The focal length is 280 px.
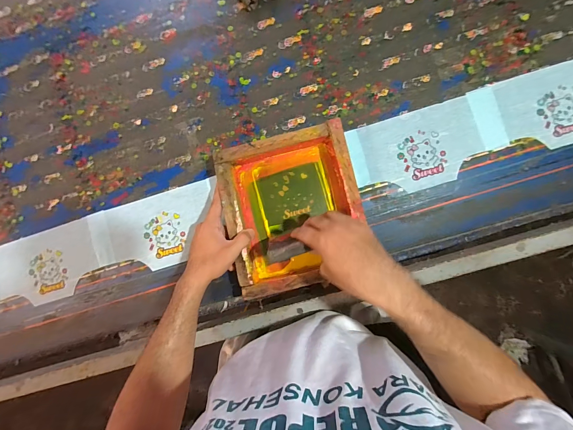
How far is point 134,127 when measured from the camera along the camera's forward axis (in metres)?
0.549

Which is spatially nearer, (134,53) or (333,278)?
(333,278)

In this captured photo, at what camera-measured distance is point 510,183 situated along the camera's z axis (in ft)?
1.568

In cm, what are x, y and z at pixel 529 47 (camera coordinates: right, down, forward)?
(41.2, -28.3, 47.8)

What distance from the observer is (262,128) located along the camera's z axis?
52.5 centimetres

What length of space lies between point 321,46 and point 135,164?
0.416 m

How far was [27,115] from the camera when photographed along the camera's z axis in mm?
573

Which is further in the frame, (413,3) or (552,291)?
(552,291)

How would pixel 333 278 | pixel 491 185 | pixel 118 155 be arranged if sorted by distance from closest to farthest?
pixel 333 278
pixel 491 185
pixel 118 155

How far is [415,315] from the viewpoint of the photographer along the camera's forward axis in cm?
32.5

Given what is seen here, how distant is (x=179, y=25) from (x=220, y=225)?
1.340ft

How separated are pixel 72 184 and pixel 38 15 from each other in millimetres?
363

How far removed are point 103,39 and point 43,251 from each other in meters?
0.439

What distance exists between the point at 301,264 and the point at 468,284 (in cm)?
118.4

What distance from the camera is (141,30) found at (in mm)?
560

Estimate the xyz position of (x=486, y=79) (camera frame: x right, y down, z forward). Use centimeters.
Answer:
(34.3, -23.3, 48.5)

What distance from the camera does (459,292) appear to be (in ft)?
4.328

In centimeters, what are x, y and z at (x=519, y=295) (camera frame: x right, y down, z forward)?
(108.5, 37.4, 131.4)

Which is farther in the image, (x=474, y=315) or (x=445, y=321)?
(x=474, y=315)

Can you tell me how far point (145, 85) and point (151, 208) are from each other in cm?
24.2

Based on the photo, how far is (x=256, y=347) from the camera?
44.1 centimetres

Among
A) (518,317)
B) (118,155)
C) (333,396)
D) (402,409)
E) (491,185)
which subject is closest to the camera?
(402,409)

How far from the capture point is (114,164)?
0.550m
